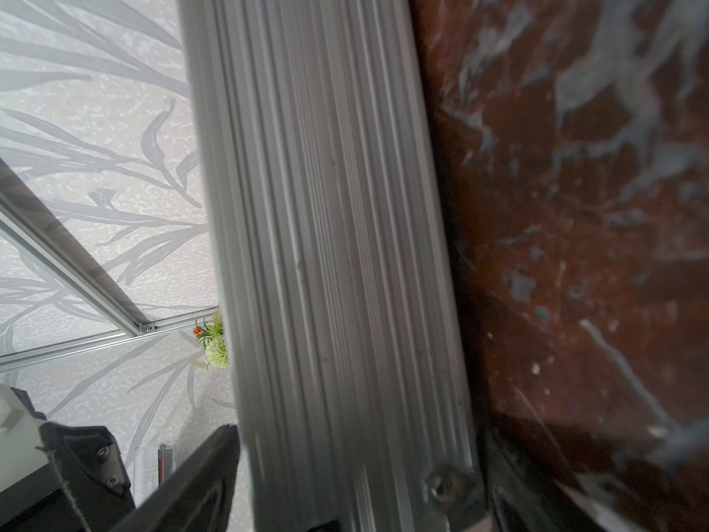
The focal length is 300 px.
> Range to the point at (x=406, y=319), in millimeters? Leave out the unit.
84
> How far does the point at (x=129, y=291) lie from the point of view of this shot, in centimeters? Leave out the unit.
73.3
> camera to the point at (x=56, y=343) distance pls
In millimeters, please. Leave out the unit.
804
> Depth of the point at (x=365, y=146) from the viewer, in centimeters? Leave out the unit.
8.4
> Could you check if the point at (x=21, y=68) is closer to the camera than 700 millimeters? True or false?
true
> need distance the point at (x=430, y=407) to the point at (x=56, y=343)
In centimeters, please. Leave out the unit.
110.6
